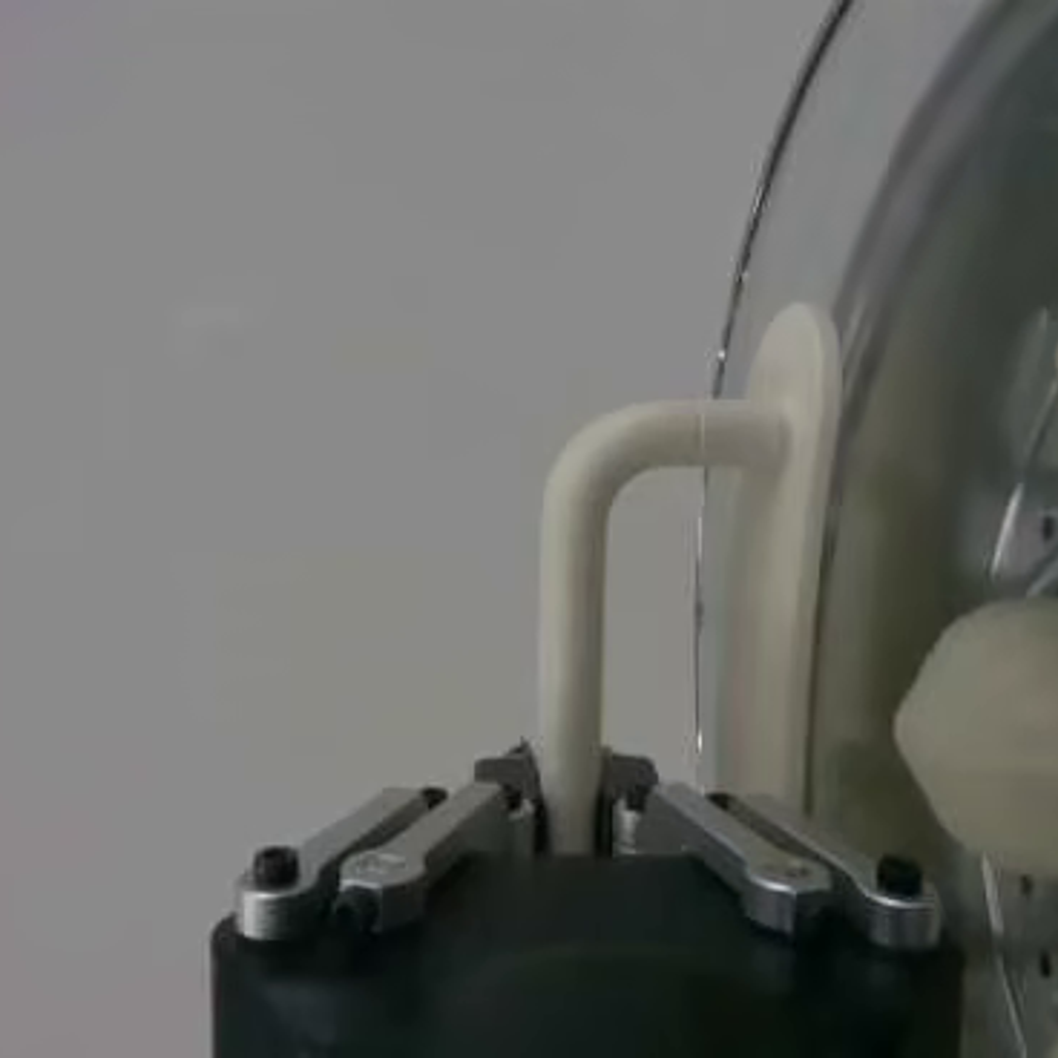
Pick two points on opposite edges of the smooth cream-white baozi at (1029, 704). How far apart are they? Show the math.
Actual size: about 7.0 cm
Endpoints: (1029, 602), (1029, 872)
Apparent size = 872 - 602 = 270 px
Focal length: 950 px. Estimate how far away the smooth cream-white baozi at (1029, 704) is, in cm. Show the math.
Depth = focal length * actual size / apparent size = 950 * 7.0 / 270 = 24.6 cm
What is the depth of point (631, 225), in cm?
47.6
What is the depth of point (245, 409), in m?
0.502
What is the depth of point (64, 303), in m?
0.485
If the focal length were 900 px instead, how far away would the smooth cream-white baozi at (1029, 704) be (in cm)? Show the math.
Depth = focal length * actual size / apparent size = 900 * 7.0 / 270 = 23.3 cm
